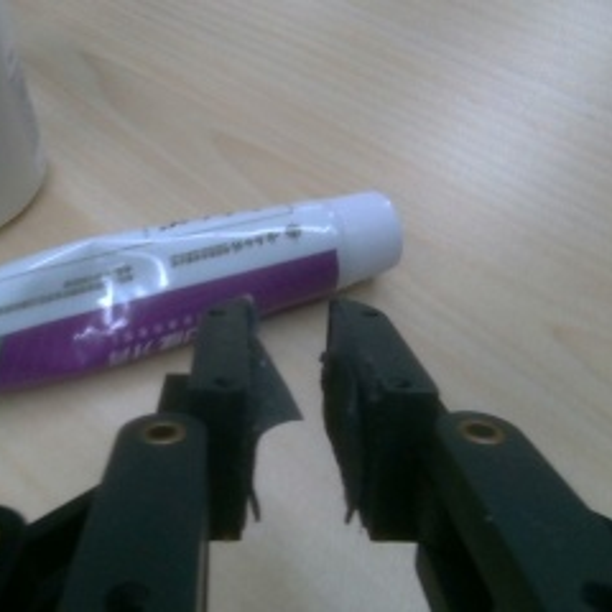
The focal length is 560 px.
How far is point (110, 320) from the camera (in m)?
0.156
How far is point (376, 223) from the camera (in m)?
0.167
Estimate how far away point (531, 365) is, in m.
0.172
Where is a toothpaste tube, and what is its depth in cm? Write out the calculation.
Position in the image: (93, 304)
Opposite edges: (30, 256), (60, 375)
Apparent size = sqrt((60 - 30)**2 + (375 - 256)**2) = 123 px
Real size ~ 3.4 cm
Depth = focal length * real size / apparent size = 560 * 3.4 / 123 = 15.5 cm
